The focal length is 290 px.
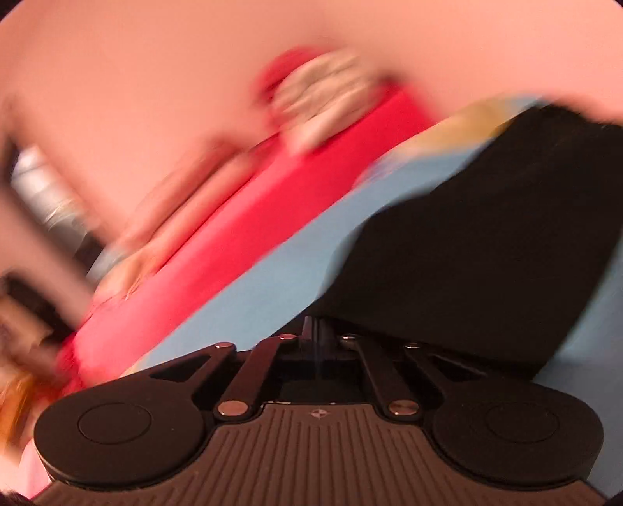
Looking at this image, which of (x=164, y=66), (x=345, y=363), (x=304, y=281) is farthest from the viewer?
(x=164, y=66)

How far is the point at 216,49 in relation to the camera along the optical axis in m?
1.062

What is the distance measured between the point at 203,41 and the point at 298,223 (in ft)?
3.494

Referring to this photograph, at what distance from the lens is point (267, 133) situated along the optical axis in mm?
1306

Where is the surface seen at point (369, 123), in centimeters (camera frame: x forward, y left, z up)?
(62.8, -12.3, 30.5)

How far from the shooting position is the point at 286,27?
103.0 centimetres

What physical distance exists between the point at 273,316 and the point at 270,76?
3.415 ft

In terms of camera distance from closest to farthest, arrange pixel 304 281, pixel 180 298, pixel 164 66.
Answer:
pixel 304 281, pixel 180 298, pixel 164 66

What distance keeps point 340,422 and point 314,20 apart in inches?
57.20

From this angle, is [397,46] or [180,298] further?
[180,298]

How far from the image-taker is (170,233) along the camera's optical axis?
902mm

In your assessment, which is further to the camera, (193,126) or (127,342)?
(193,126)

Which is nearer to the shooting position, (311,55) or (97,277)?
(311,55)

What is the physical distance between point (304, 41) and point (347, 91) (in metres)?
0.786

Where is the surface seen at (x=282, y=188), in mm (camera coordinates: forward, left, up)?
(706, 80, 162)

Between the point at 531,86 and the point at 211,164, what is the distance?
83.3cm

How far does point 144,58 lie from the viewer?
3.356 feet

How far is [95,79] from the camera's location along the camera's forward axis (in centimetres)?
102.2

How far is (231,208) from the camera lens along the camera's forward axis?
835 millimetres

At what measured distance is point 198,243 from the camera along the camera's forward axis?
83.4 cm

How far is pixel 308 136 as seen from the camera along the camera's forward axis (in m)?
0.649

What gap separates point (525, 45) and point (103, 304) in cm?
183.0

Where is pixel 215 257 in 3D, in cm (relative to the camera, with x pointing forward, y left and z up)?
(79.8, 27.9, -0.6)
